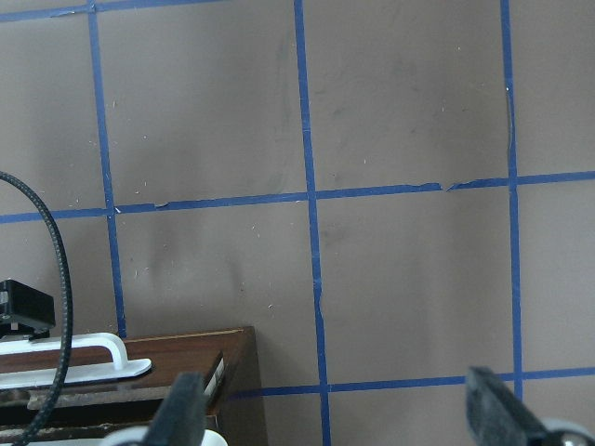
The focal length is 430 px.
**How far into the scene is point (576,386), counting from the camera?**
It's about 0.53 m away.

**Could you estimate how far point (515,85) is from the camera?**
Roughly 0.50 m from the viewpoint.

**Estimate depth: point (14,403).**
Maybe 0.36 m.

